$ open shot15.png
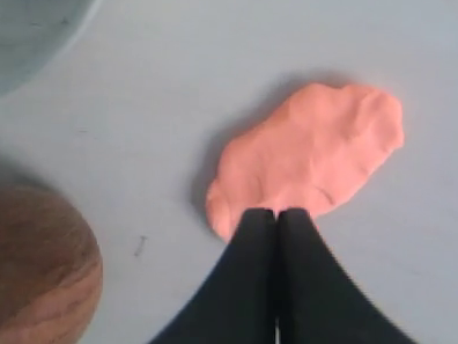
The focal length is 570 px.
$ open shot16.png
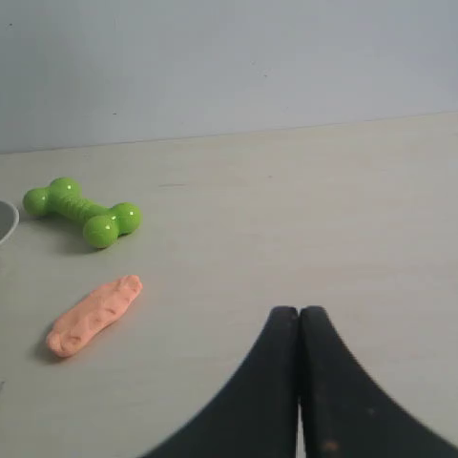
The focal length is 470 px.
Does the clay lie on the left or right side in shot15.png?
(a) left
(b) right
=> (b)
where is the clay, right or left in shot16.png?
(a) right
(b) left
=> (b)
